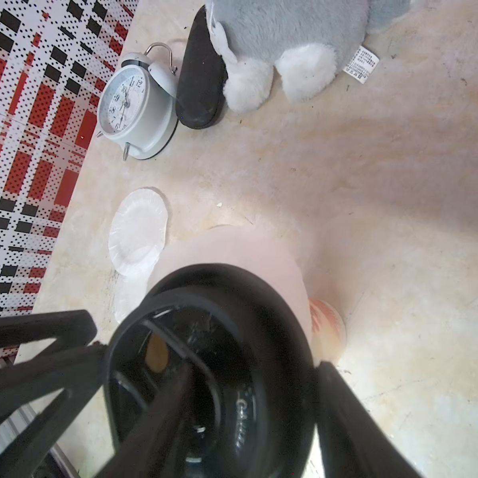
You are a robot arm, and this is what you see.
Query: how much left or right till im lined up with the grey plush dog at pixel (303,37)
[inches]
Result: right: 1.8 inches
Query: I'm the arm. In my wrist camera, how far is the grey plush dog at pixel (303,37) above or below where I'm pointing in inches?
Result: up: 5.1 inches
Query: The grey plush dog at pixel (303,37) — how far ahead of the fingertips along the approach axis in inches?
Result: 9.1 inches
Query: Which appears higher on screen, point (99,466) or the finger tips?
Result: the finger tips
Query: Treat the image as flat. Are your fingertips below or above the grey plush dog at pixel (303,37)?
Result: below
